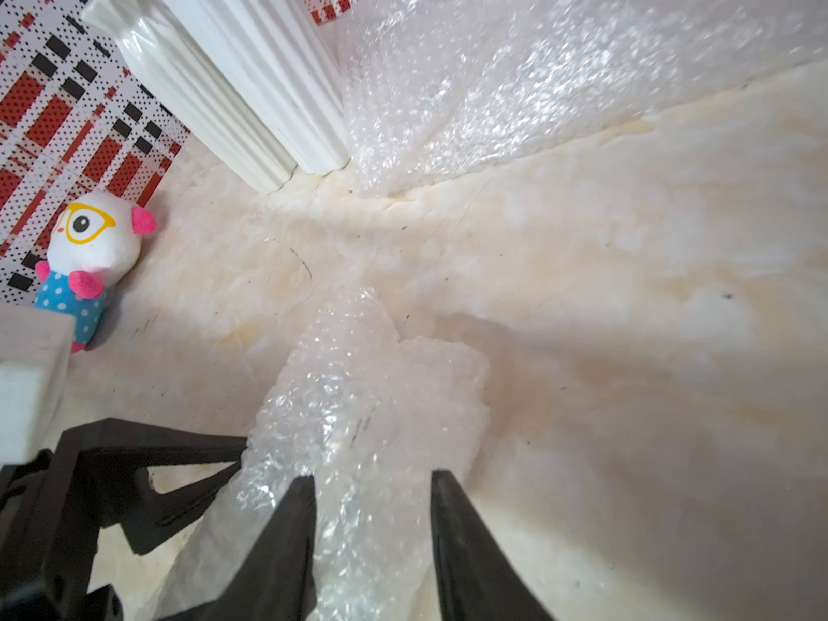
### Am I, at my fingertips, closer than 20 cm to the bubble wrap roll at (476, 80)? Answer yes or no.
no

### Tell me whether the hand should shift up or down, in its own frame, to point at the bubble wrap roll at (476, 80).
up

